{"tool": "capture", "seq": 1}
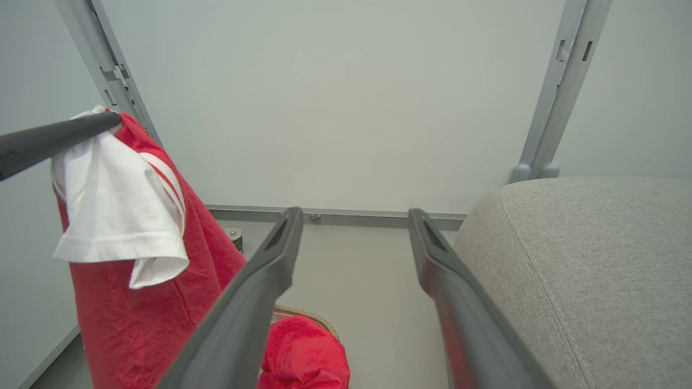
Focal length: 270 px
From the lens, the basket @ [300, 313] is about 0.436 metres away.
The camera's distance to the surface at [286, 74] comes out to 0.588 metres.
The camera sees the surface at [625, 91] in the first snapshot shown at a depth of 0.501 metres.
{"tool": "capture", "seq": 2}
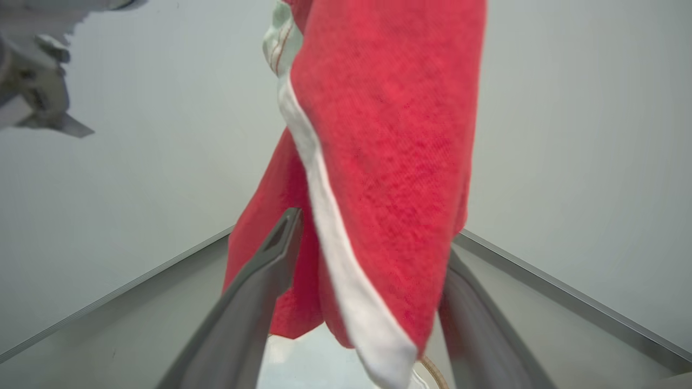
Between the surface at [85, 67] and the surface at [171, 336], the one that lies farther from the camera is the surface at [171, 336].
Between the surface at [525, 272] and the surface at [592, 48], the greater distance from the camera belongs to the surface at [525, 272].
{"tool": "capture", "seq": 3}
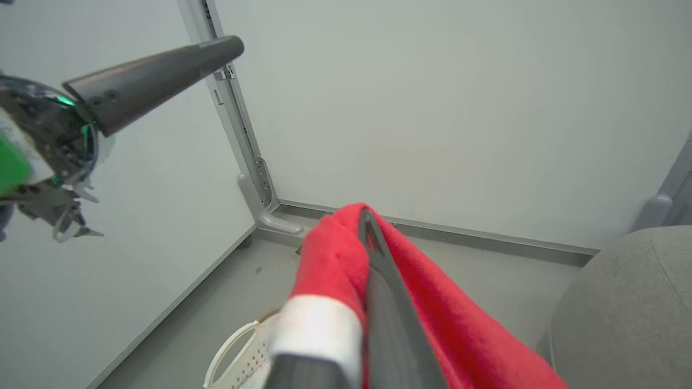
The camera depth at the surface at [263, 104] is 0.721 metres.
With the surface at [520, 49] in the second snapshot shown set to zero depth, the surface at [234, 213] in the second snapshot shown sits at 0.191 metres.
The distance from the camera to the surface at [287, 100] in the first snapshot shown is 0.622 metres.
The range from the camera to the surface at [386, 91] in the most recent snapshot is 0.575 metres.
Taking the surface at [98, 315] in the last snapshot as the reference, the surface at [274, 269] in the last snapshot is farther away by 0.301 metres.
